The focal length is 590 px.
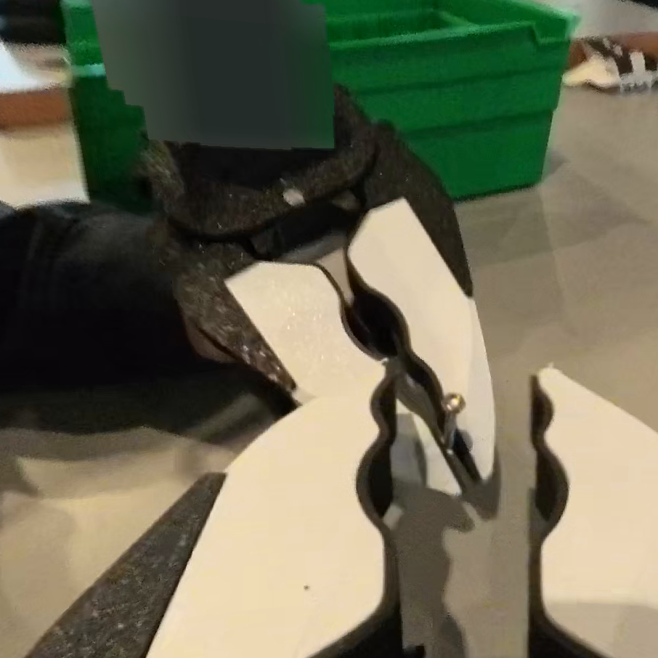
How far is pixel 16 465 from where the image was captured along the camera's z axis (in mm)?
262

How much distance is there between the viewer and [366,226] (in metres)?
0.195

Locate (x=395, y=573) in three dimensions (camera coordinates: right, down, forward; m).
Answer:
(0.009, 0.032, 0.073)

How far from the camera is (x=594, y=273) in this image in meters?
0.323

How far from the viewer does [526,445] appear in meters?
0.224

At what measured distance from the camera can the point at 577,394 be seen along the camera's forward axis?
105mm

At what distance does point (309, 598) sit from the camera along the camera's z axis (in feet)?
0.231

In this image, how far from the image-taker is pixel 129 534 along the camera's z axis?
22.2 cm

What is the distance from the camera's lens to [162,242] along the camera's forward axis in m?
0.201

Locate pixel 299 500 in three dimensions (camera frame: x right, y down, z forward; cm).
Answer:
(-0.4, 2.6, 8.8)

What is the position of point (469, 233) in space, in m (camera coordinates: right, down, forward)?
(0.094, -0.058, 0.379)

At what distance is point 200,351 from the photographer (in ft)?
0.892
